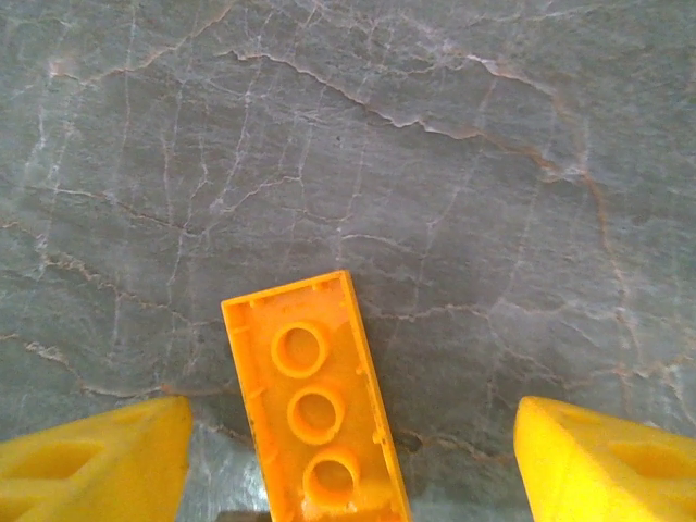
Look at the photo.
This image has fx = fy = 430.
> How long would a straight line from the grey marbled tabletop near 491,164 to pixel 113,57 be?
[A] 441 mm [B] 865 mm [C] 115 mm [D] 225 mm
C
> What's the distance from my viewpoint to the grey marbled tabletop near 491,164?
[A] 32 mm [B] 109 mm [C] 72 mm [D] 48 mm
B
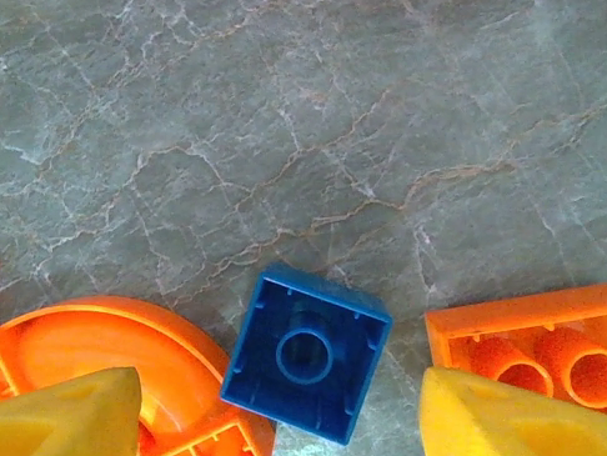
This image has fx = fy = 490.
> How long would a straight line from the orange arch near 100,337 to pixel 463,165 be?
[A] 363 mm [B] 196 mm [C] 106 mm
C
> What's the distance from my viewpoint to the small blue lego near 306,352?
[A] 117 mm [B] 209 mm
A
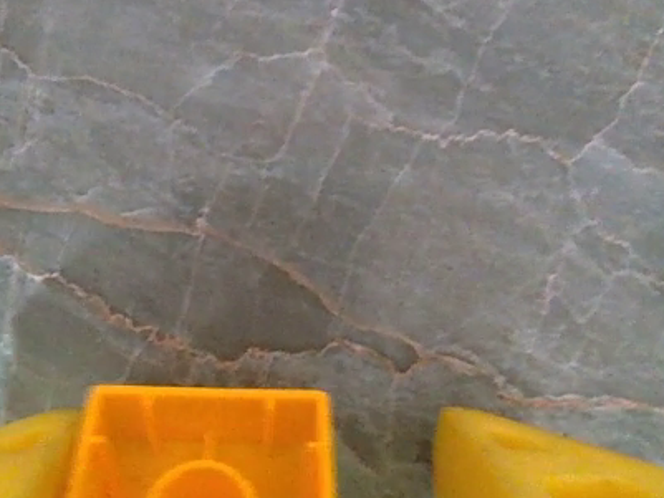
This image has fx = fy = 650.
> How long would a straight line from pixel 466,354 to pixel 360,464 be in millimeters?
22 mm
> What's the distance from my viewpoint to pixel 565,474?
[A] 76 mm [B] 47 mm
A
